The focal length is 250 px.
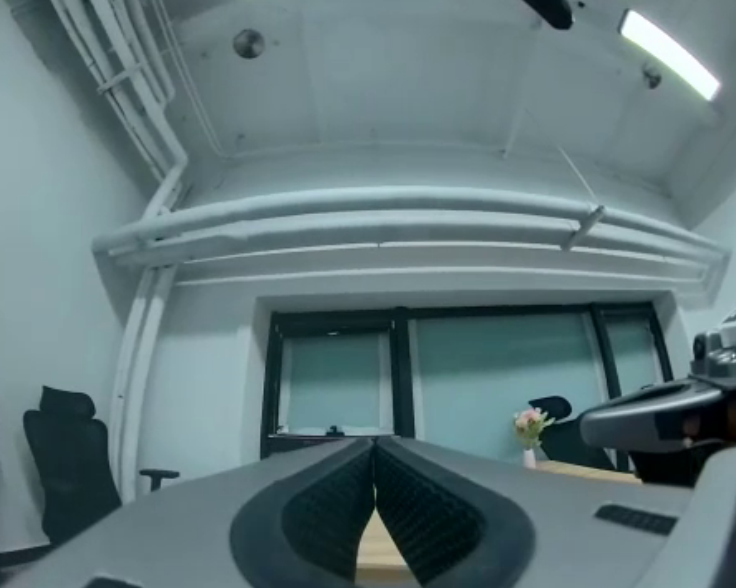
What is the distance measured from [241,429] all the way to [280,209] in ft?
3.868

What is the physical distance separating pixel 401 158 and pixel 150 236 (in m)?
1.919

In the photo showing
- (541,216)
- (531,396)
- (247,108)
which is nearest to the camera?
(541,216)

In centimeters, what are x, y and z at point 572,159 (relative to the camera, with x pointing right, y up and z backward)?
(216.2, 150.7, -209.2)

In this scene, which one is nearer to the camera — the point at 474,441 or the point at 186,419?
the point at 186,419

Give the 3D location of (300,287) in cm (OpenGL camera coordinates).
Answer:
(-42.5, 4.6, -156.1)

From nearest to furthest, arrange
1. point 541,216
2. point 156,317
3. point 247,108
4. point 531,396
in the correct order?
point 541,216 < point 156,317 < point 531,396 < point 247,108

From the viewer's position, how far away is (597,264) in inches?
61.53

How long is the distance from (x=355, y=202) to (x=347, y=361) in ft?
3.417

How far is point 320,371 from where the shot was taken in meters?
1.649

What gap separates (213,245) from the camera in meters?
1.351

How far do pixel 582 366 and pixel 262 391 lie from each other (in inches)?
94.78

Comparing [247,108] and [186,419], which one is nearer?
[186,419]

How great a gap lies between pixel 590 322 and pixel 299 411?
2.470 m

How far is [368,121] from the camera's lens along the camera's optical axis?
198.2 centimetres

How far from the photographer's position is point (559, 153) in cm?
205.4

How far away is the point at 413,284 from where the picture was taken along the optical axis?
154.4cm

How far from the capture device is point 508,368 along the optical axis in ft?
5.233

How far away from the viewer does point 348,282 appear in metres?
1.563

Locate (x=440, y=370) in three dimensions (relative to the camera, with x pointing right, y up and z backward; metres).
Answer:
(0.496, -0.519, -1.617)

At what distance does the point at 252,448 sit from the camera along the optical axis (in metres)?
1.230

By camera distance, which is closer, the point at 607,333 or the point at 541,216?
the point at 541,216

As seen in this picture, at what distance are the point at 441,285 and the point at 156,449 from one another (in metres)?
2.100
